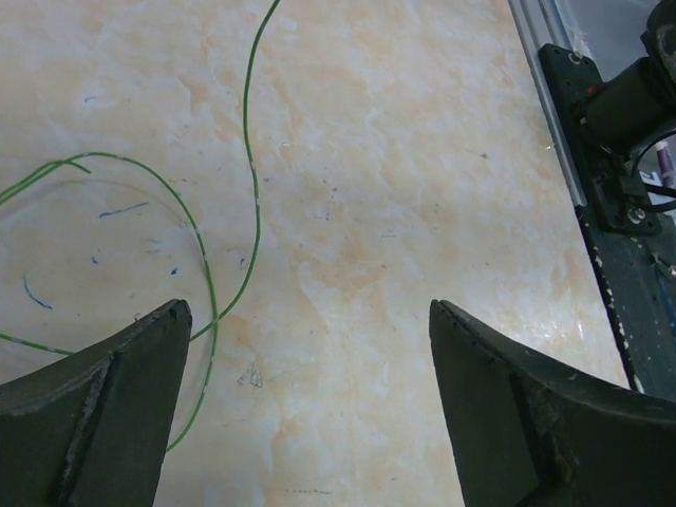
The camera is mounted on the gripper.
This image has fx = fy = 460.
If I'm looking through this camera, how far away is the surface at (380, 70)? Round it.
34 cm

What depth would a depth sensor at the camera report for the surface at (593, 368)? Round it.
31 cm

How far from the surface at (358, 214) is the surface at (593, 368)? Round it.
19 cm

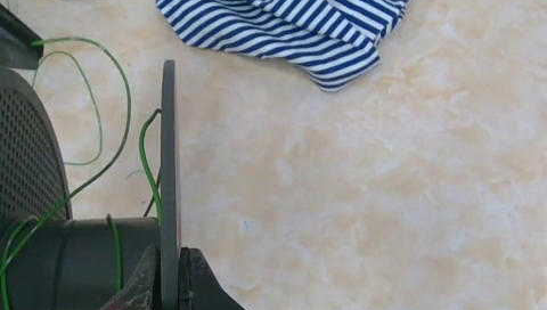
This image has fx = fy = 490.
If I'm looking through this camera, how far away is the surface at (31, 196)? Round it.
18 cm

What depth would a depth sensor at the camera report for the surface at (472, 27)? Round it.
50 cm

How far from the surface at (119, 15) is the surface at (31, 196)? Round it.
34 cm

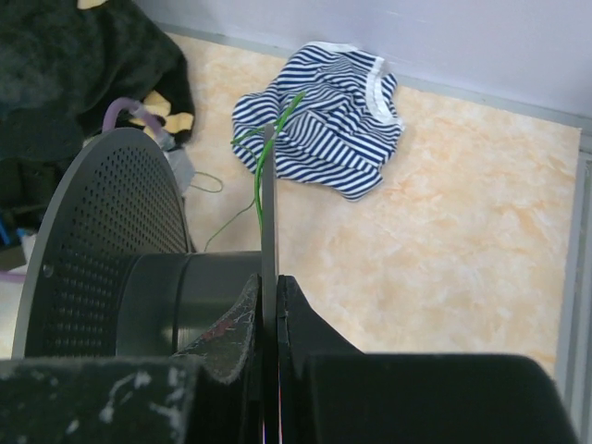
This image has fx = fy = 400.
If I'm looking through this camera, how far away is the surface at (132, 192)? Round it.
17 cm

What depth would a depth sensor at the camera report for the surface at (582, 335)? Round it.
50 cm

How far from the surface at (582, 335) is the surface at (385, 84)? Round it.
42 cm

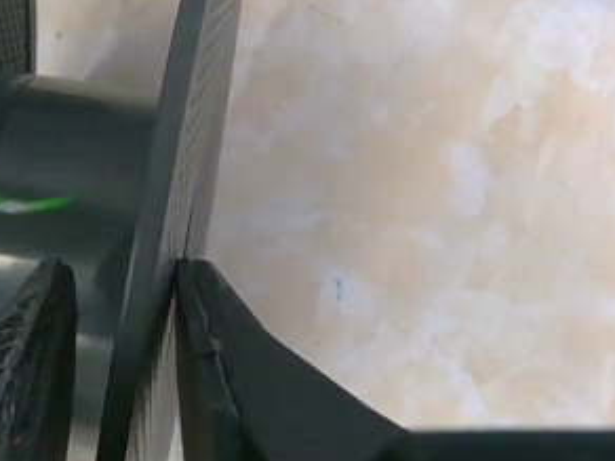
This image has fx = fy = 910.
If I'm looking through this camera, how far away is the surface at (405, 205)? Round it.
32 cm

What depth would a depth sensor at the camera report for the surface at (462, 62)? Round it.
32 cm

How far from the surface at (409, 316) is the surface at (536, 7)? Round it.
12 cm

